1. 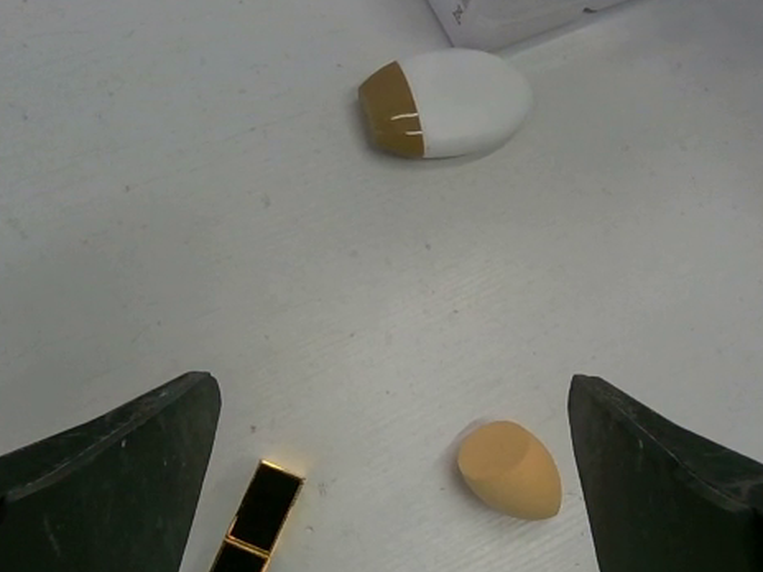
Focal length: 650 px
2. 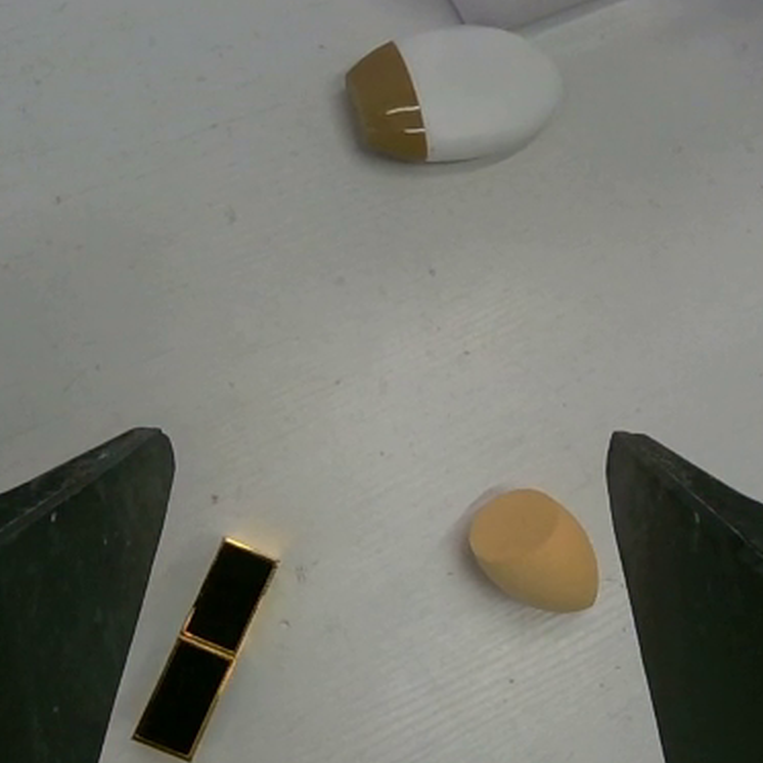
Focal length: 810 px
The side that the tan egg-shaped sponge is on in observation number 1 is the right.
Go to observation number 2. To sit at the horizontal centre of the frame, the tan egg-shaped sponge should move left.
